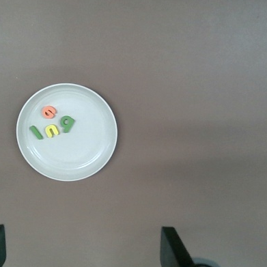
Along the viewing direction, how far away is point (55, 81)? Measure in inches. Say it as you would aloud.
twenty inches
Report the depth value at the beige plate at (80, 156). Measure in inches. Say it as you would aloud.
twenty-one inches
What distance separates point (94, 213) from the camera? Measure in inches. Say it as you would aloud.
twenty-three inches
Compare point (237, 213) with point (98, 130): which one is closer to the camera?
point (98, 130)
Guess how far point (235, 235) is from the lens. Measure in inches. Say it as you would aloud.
twenty-five inches
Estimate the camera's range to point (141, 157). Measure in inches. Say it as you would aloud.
twenty-two inches
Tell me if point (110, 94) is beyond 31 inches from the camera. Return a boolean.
false
